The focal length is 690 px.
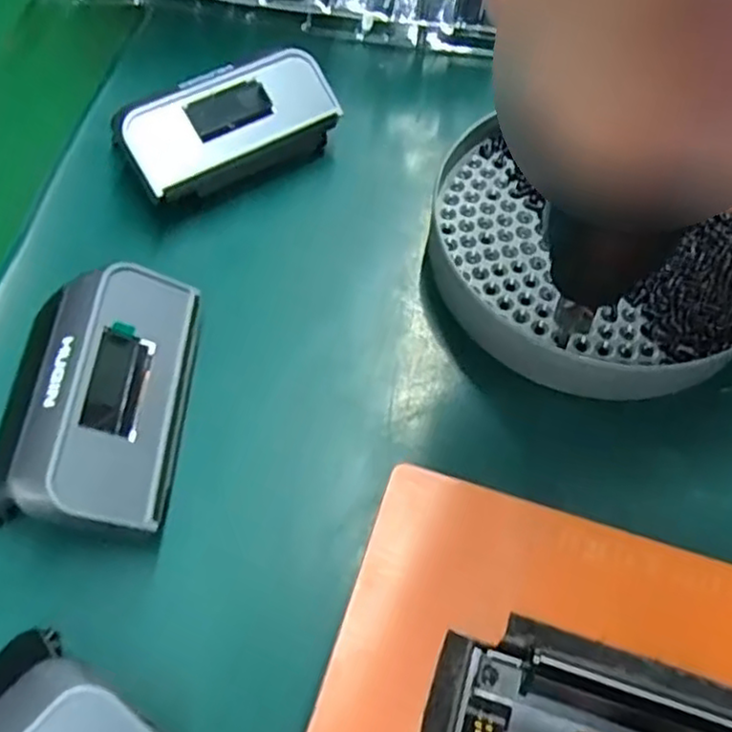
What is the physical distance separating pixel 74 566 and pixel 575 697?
131 mm

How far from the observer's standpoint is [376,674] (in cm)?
15.7

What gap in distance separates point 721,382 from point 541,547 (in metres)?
0.091

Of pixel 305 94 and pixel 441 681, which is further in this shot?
pixel 305 94

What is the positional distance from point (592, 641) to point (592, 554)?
2.0 centimetres

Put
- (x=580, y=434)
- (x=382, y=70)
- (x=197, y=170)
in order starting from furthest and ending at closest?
(x=382, y=70), (x=197, y=170), (x=580, y=434)

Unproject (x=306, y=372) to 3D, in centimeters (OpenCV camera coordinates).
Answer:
(-1.9, 0.2, 22.4)

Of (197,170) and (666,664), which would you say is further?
(197,170)

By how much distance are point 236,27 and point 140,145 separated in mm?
107

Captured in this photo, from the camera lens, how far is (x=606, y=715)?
157 millimetres

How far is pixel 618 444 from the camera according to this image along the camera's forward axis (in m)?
0.210

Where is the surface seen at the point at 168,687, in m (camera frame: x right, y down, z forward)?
(-0.049, 0.081, 0.173)

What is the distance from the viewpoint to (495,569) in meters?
0.171

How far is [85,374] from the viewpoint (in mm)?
181

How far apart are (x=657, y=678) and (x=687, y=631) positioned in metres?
0.014

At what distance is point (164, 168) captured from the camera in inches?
9.01

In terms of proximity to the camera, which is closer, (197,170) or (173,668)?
(173,668)

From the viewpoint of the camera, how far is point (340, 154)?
272mm

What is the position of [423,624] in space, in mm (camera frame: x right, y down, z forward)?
(14, 61, 164)

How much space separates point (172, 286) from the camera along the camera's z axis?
0.680 feet

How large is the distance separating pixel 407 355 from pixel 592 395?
5.9cm

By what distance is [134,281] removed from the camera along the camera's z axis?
0.655 ft

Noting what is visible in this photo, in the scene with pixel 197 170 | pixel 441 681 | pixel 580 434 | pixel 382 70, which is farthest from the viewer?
pixel 382 70
